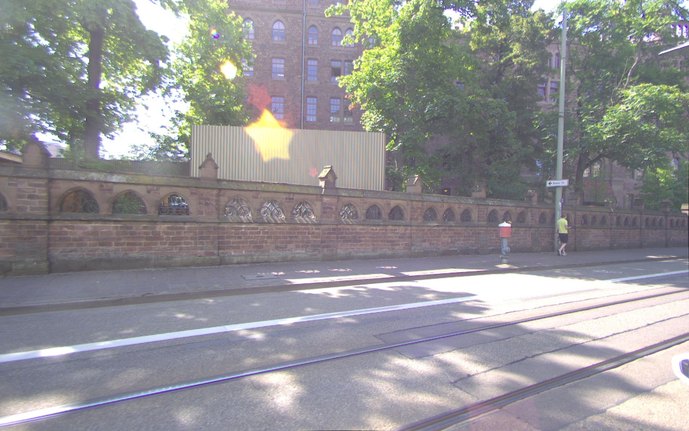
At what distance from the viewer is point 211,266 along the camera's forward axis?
8947mm

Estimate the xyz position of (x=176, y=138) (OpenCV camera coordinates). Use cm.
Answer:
(-1040, -463, 2145)

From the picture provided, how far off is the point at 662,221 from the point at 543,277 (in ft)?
67.0

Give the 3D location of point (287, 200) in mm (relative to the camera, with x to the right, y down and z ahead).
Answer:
(-1730, -505, 10307)

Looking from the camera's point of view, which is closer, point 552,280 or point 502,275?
point 552,280

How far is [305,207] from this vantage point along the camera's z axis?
35.5ft

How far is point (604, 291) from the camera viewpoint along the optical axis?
7.46m

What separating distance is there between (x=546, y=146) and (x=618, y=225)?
5902 millimetres

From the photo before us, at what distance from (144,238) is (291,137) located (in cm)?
663

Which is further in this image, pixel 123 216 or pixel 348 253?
pixel 348 253

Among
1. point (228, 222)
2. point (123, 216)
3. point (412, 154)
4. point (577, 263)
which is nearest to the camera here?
point (123, 216)

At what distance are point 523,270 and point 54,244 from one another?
12271mm

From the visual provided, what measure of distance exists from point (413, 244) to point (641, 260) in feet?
32.2

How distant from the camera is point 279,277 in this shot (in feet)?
26.4

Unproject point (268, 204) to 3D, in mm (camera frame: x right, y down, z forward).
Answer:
(-2668, -458, 12044)

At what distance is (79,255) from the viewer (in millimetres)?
7962

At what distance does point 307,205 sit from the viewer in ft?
40.1

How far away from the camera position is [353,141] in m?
13.7

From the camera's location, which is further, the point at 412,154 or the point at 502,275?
the point at 412,154

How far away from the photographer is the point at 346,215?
44.6 feet

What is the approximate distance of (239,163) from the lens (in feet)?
43.5

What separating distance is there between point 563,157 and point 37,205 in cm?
2396

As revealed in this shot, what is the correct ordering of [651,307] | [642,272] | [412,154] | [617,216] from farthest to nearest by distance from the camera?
[617,216], [412,154], [642,272], [651,307]
